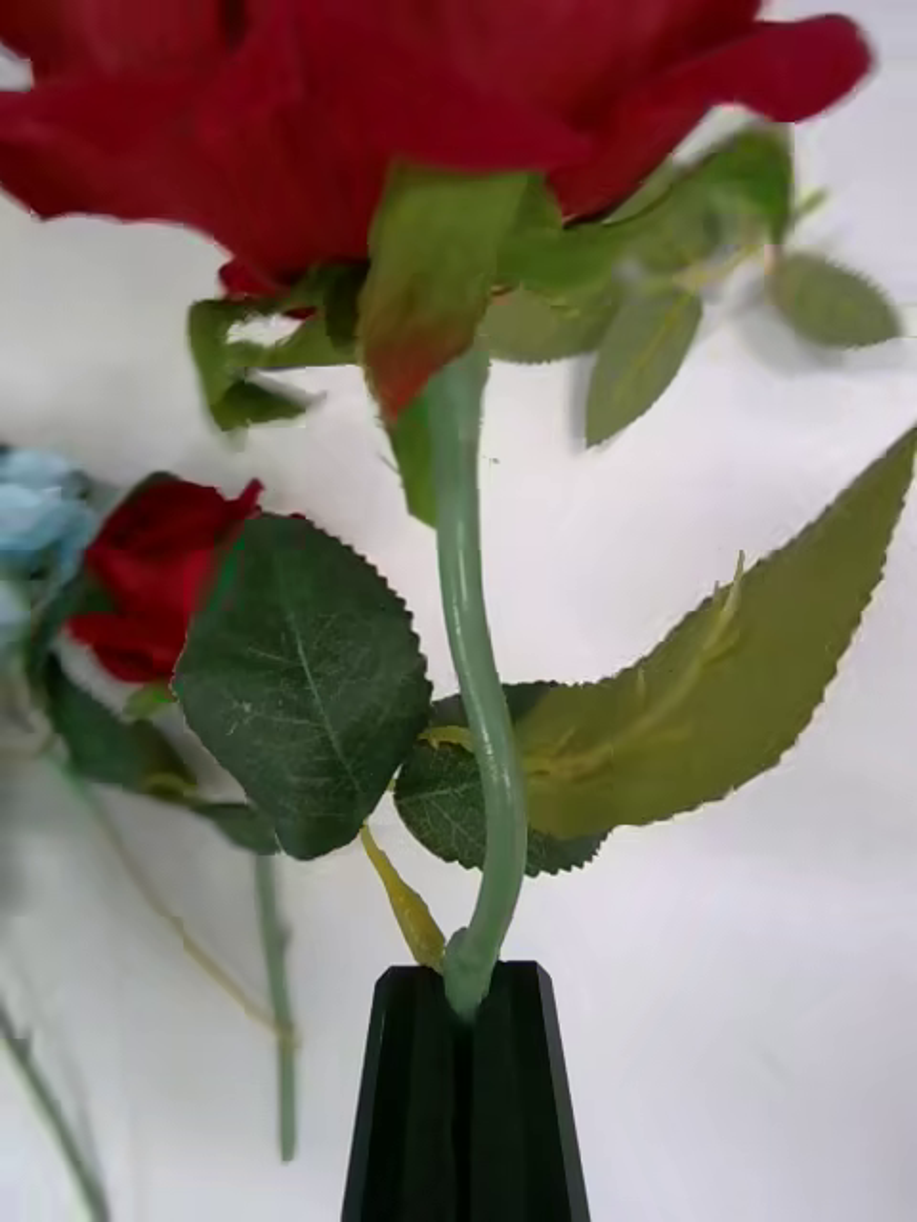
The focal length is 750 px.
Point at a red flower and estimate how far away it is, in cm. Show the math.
Pixel: (153, 562)
Opposite edges: (103, 664), (194, 485)
Size in the image = √((194 − 103)² + (664 − 485)²) = 201 px
True size ≈ 7.3 cm
Depth = focal length × true size ÷ size in the image = 750 × 7.3 ÷ 201 = 27.2 cm
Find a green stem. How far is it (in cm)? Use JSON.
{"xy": [33, 1083], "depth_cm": 37.3}
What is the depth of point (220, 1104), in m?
0.354
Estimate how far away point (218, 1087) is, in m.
0.353
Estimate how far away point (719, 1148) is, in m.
0.311
